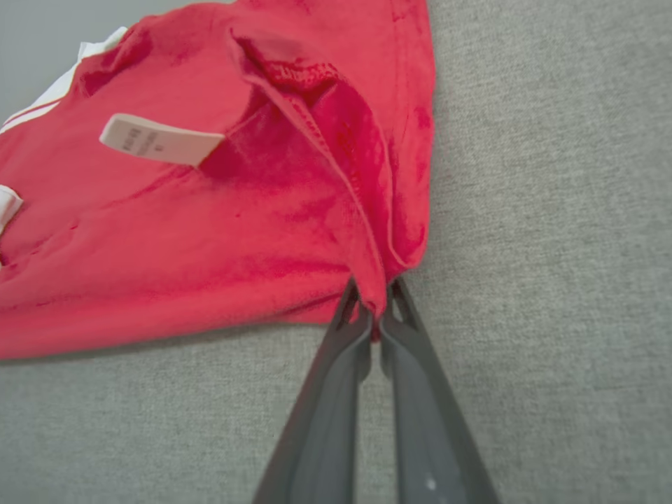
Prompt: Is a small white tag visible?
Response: yes

